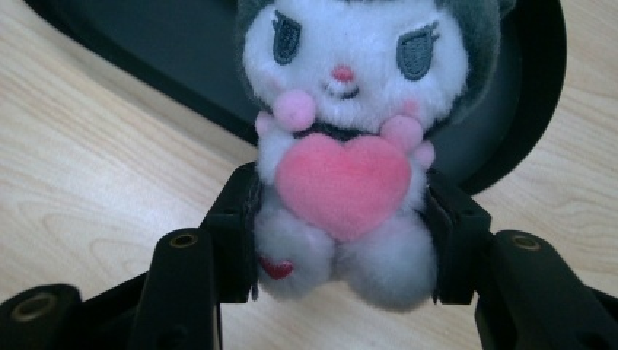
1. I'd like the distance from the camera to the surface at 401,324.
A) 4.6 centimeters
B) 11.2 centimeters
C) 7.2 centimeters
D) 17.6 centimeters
D
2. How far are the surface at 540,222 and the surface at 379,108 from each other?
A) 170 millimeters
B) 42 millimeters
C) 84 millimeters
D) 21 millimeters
A
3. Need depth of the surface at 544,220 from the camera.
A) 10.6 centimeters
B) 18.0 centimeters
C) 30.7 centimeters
B
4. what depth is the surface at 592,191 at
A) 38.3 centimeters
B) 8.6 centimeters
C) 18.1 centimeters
C
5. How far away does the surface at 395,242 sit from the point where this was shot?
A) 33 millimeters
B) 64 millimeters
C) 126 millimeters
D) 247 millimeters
B
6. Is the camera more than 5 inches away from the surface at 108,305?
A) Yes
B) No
B
